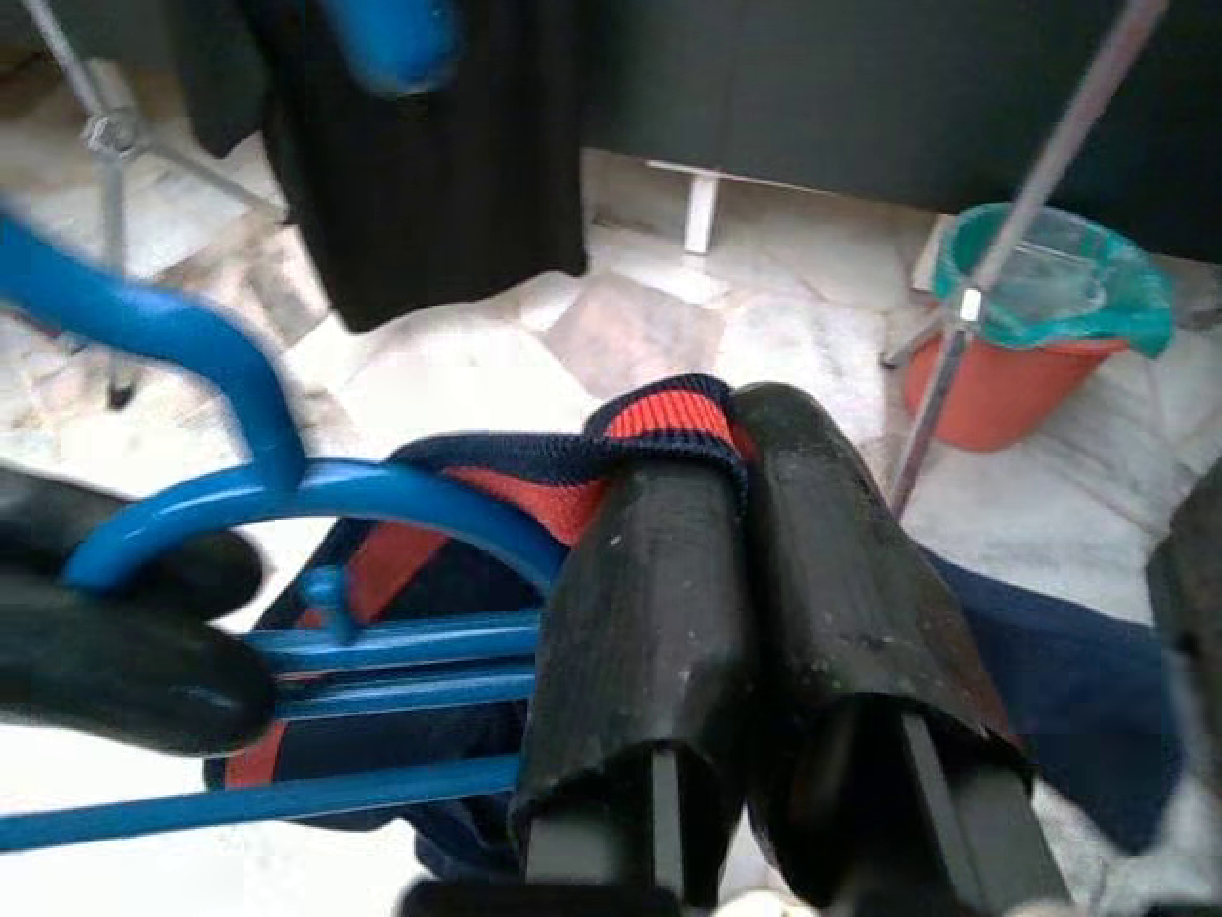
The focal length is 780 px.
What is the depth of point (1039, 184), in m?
0.69
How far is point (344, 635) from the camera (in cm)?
11.3
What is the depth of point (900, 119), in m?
0.96
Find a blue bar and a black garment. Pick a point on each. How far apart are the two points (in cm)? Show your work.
Blue bar: pixel (485, 774), depth ≈ 13.8 cm
Black garment: pixel (430, 199), depth ≈ 96.1 cm
Gap across the image ≈ 41.8 cm
Depth gap = 96.1 - 13.8 = 82.3 cm
Straight-line distance = √(gap across the image² + depth gap²) = √(41.8² + 82.3²) = 92.3 cm
